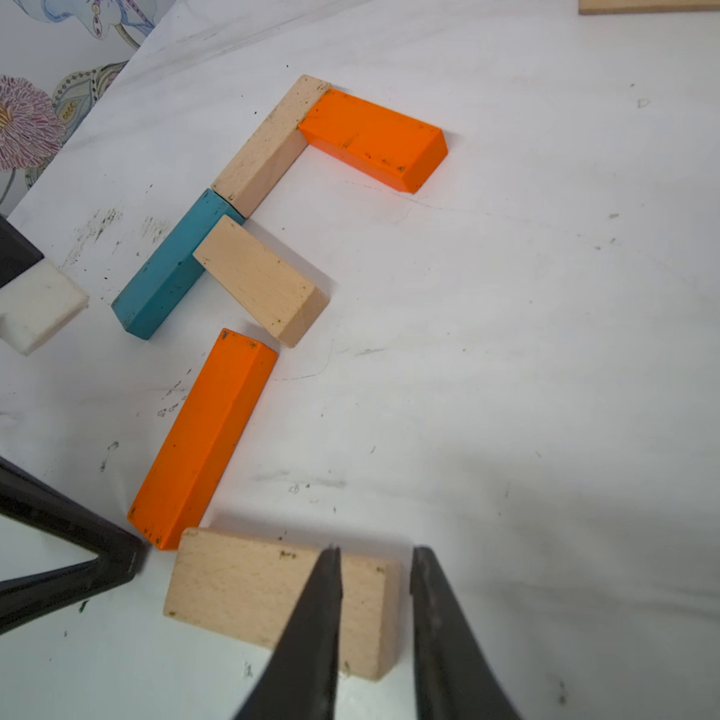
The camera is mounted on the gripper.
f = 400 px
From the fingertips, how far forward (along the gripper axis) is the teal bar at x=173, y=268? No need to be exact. 16 cm from the fingertips.
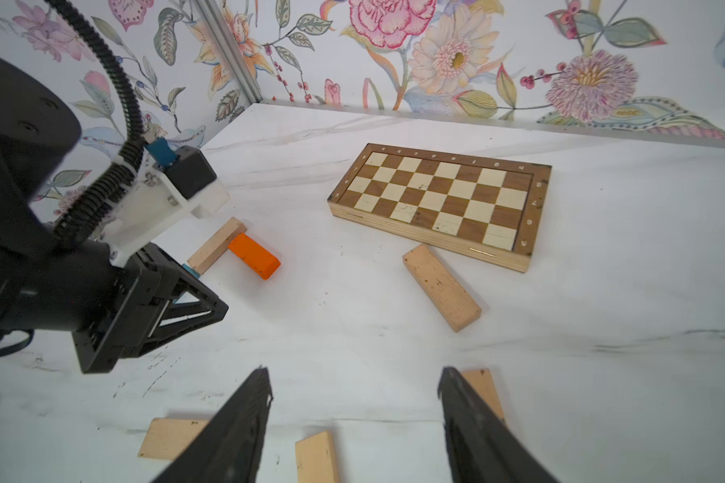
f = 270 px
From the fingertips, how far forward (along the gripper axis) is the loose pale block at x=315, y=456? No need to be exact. 5 cm from the fingertips.
